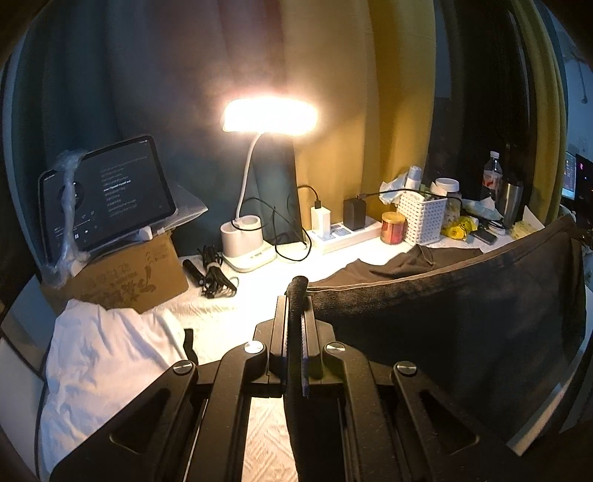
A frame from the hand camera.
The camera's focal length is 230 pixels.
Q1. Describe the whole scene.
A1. A gripper reaches over a covered table where a desk lamp is shining in front of curtains. A tablet-like screen leans on a cardboard box to the left, with a bundle of cables nearby and a crumpled cloth in front. Dark fabric is held up at the gripper and stretches to the right, with a basket, a bottle and other small items behind it.

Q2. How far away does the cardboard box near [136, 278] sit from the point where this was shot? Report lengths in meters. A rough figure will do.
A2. 0.30 m

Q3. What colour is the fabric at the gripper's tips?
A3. Dark brown or black

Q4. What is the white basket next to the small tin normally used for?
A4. It is used to hold and organise small items.

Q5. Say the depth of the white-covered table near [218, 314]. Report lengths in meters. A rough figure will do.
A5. 0.34 m

